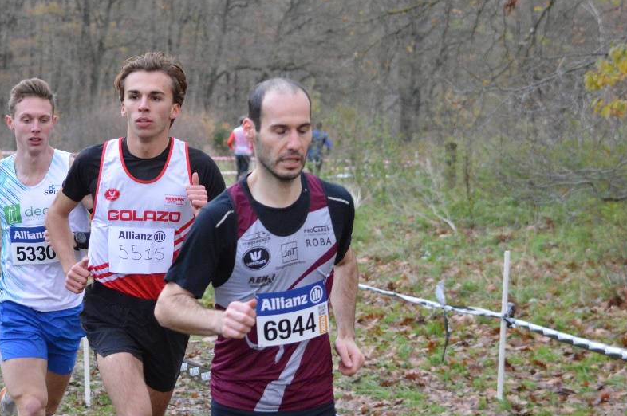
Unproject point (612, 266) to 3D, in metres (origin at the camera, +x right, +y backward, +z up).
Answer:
(3.57, -12.20, -0.70)

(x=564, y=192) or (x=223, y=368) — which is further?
(x=564, y=192)

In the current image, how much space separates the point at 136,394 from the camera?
442 cm

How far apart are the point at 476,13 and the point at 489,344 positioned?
4058 millimetres

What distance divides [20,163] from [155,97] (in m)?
1.20

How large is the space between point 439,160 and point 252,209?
1456cm

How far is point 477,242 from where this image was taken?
14754 mm

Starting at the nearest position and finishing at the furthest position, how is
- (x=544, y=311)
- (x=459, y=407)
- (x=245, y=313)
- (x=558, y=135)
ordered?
(x=245, y=313), (x=459, y=407), (x=544, y=311), (x=558, y=135)

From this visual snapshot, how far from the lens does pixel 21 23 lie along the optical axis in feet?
136

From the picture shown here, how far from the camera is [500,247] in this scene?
14265 mm

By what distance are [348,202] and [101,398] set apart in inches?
220

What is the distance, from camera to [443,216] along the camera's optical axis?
1616cm

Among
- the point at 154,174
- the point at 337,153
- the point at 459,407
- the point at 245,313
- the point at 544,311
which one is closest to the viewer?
the point at 245,313

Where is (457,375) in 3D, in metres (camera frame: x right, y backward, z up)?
(1.35, -9.51, -1.58)

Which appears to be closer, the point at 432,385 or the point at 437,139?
the point at 432,385

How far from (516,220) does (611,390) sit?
6.85 meters

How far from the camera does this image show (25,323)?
5.21 m

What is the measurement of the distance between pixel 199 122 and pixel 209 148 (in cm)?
95

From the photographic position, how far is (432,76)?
29013 millimetres

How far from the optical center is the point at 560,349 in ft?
32.5

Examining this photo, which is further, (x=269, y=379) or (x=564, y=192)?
(x=564, y=192)

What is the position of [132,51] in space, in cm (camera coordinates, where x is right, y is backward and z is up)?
(-747, -4188, 644)

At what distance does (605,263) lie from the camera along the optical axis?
1226 cm
